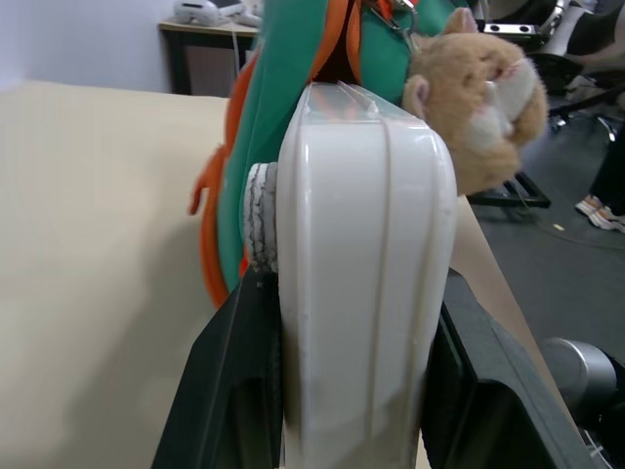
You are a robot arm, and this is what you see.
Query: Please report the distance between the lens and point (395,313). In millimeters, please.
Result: 60 mm
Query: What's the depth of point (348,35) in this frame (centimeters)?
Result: 12.9 cm
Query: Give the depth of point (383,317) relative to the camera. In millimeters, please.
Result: 60 mm
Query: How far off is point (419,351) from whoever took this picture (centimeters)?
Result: 6.2 cm
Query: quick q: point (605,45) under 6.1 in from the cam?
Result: no
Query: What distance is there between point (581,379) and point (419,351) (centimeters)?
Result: 41.3 cm
